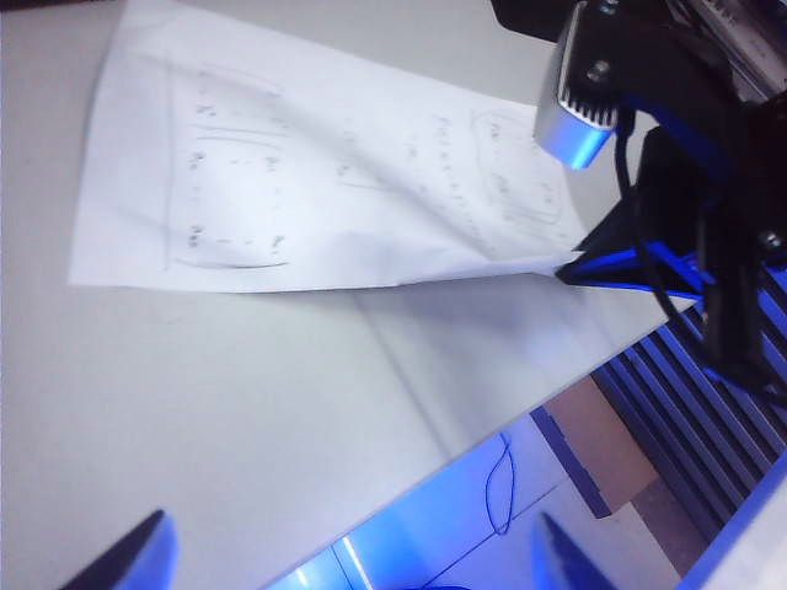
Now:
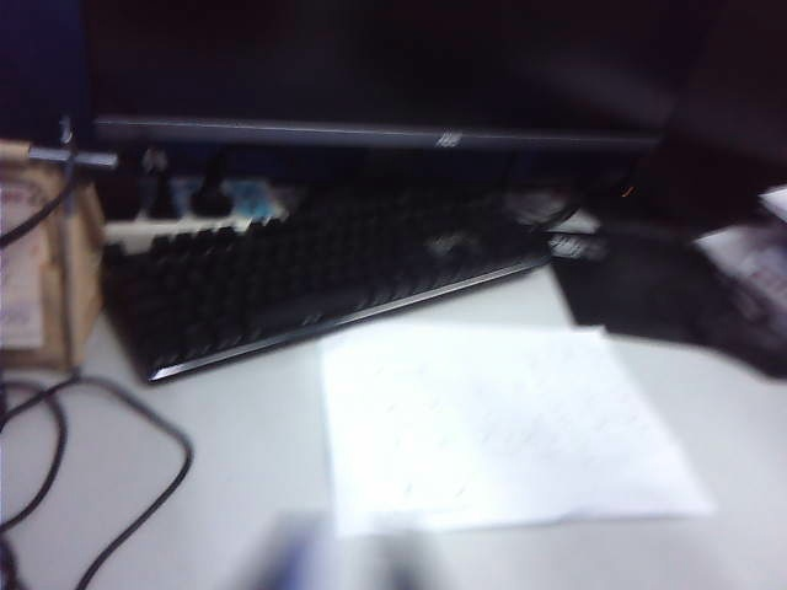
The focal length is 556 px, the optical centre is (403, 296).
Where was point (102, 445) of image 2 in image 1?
out of view
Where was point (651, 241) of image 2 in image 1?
out of view
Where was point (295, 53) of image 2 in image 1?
out of view
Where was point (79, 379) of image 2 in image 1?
out of view
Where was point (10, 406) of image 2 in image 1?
out of view
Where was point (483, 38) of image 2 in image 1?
out of view
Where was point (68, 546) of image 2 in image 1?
out of view
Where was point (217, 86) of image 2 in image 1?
out of view
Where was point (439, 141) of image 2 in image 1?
out of view
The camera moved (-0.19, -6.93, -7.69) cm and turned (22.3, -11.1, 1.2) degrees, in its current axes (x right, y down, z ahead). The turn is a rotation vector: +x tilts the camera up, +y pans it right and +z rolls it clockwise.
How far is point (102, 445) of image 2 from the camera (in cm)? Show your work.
In image 1: out of view, so can't triangulate
Depth by eye ≈ 35.4 cm
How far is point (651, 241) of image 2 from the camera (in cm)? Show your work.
In image 1: out of view, so can't triangulate
Depth by eye ≈ 73.7 cm
